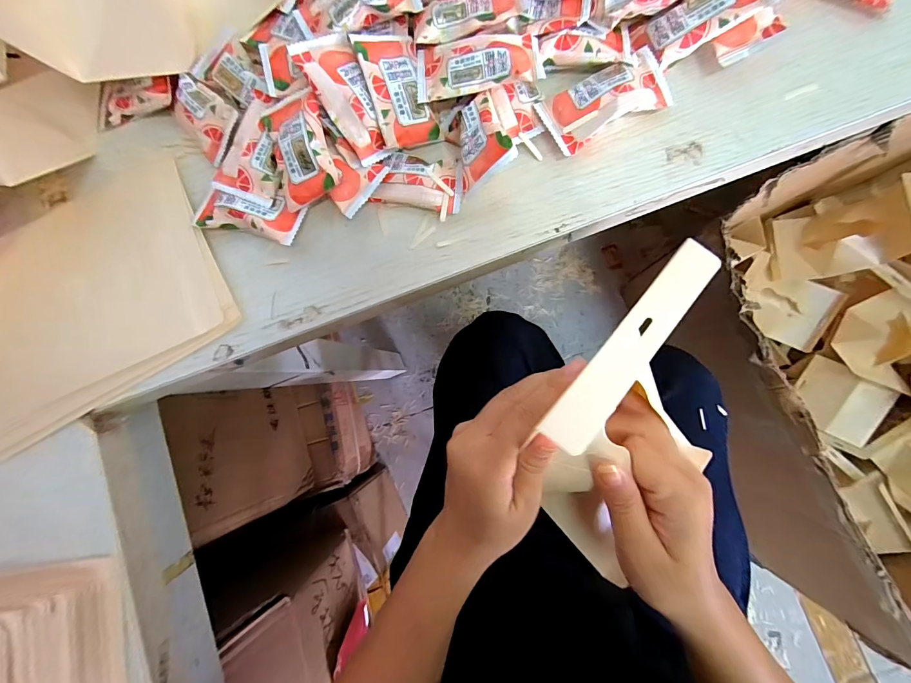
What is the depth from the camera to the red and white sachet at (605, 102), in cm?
23.8
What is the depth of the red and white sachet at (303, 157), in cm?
23.7
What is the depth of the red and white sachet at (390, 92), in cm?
23.9
